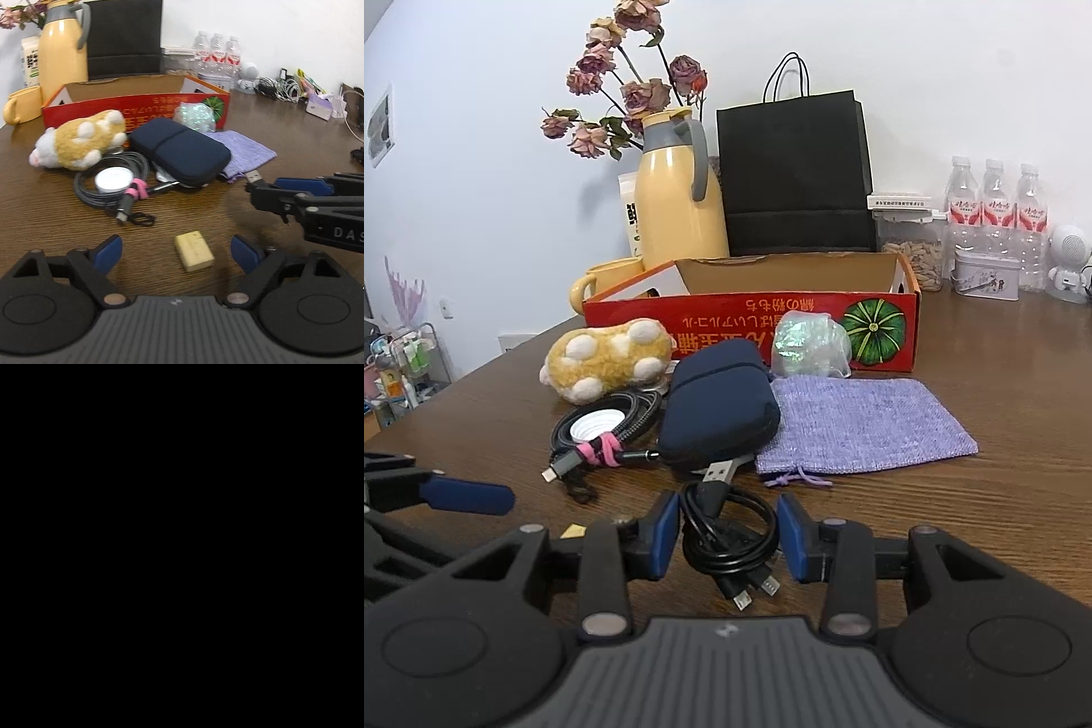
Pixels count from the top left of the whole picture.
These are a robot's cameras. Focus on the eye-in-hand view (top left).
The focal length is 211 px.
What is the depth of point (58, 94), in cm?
35.4
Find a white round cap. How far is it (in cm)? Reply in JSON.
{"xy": [114, 181], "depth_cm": 21.6}
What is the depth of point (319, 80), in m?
0.826
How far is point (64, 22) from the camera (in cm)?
34.4
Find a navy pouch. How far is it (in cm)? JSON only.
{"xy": [182, 151], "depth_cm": 23.3}
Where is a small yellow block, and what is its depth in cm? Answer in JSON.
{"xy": [194, 254], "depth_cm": 15.6}
